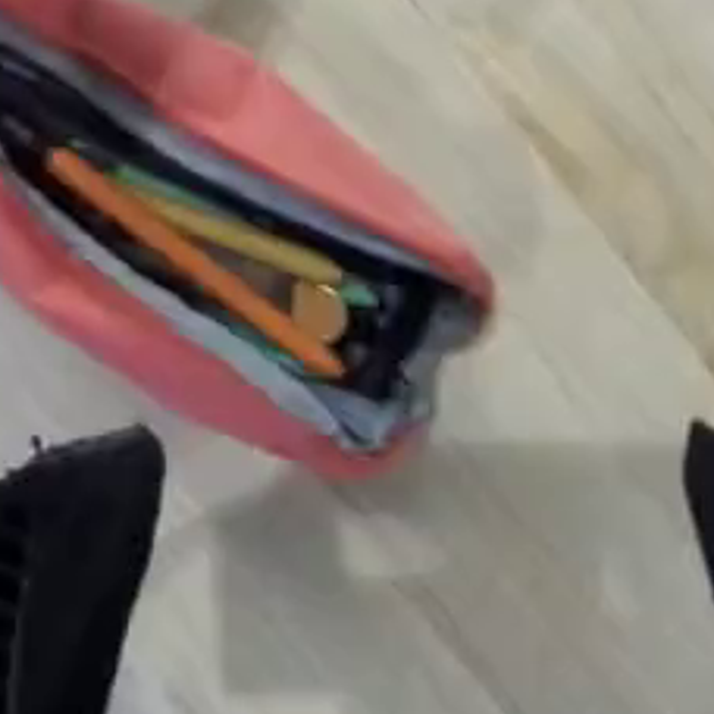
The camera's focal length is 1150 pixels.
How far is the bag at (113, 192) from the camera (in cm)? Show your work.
True size ~ 9.8 cm
Edge pixels: (35, 309), (215, 42)
Size in the image = sqrt((215 - 35)**2 + (309 - 42)**2) = 322 px
Distance = focal length * true size / size in the image = 1150 * 9.8 / 322 = 35.0 cm
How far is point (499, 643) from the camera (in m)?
0.414
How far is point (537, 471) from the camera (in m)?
0.416
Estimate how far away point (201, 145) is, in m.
0.342
